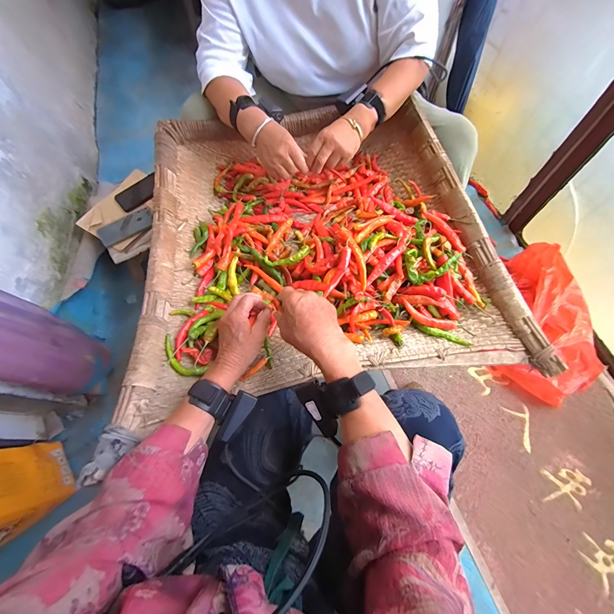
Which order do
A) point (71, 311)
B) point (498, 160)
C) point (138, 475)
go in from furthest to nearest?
point (498, 160) > point (71, 311) > point (138, 475)

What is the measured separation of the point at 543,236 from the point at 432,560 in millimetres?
1106

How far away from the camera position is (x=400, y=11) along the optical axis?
536 mm

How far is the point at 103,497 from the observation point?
0.965ft

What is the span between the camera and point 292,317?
1.226 feet

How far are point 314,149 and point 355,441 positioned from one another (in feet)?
1.687

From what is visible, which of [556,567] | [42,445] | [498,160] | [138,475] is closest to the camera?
[138,475]

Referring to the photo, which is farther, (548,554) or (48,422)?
(48,422)

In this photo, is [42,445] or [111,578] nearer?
[111,578]

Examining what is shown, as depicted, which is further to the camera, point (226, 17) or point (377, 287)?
point (226, 17)

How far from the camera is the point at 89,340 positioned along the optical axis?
785 mm

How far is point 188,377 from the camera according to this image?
0.451m

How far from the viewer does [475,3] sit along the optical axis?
2.770 ft

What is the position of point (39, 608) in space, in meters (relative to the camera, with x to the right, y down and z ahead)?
(-0.183, 0.206, 0.199)

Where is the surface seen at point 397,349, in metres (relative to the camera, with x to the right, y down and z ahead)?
(0.155, 0.073, 0.498)

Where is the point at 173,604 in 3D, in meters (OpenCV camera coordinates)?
(-0.111, 0.248, 0.242)

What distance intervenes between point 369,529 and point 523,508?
0.673 m

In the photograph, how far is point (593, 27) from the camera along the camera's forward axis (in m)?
0.685

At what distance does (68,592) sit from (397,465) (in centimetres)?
28.2

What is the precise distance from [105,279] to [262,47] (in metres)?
0.851

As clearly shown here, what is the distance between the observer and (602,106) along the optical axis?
0.694 meters

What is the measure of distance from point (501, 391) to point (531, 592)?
432 mm

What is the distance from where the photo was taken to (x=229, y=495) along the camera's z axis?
0.403m
